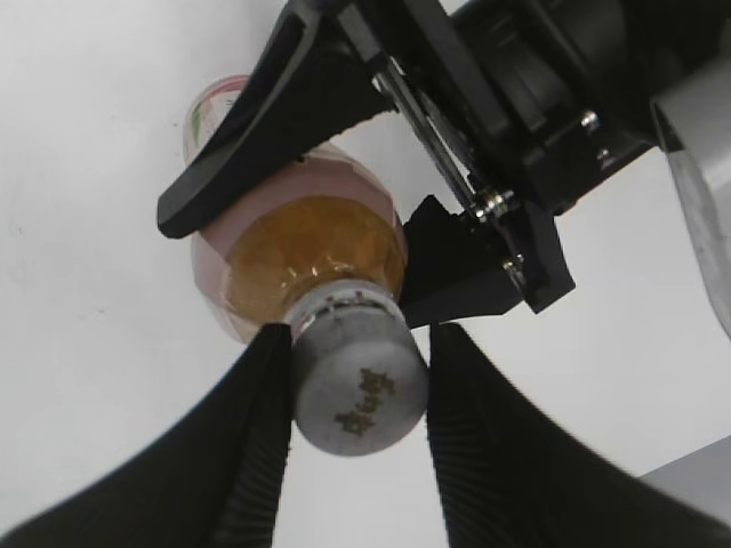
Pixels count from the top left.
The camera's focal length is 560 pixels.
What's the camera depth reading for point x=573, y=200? I'd estimate 14.3 cm.
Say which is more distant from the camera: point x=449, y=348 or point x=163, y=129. Point x=163, y=129 is more distant.
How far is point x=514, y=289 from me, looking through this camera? Estimated at 18.0 cm.
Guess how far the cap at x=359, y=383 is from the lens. Estimated at 10.9 cm.
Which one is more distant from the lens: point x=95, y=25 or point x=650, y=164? Point x=650, y=164 is the more distant one.
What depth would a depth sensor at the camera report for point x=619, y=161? The depth is 14.4 cm.
